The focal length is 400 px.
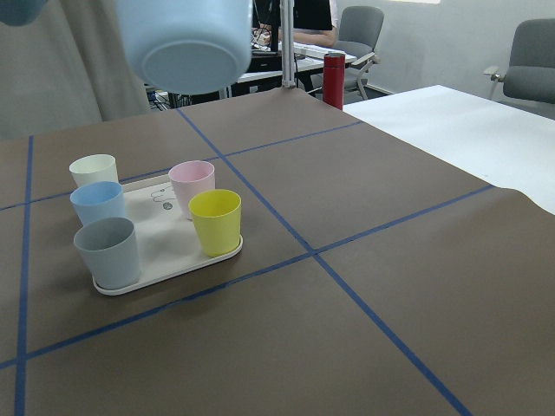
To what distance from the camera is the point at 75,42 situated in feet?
4.877

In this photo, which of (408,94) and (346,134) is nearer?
(346,134)

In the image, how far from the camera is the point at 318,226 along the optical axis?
0.668 metres

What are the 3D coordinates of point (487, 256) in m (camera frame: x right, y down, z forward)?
(0.307, 0.073, 0.589)

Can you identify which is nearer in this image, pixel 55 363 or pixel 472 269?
pixel 55 363

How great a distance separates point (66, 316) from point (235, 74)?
16.26 inches

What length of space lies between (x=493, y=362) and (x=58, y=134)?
1.107m

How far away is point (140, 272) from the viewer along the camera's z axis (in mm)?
585

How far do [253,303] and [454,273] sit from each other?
0.283m

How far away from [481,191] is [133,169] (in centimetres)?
71.0

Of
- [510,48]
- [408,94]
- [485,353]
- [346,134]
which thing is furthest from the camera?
[510,48]

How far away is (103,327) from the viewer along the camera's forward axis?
504 millimetres

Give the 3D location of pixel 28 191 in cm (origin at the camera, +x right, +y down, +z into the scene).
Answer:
(-50.7, -3.0, 81.1)

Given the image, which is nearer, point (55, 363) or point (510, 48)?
point (55, 363)

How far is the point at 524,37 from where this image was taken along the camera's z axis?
2.228m

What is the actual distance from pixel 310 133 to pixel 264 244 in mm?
461

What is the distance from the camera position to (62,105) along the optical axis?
1.542 metres

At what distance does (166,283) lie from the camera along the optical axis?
1.860ft

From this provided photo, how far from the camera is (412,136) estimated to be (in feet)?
4.009

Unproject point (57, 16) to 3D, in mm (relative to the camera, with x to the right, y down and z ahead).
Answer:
(-779, -671, 1409)

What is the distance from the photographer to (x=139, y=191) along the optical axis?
2.593 ft

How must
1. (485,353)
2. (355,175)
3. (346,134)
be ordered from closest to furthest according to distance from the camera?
(485,353) < (355,175) < (346,134)
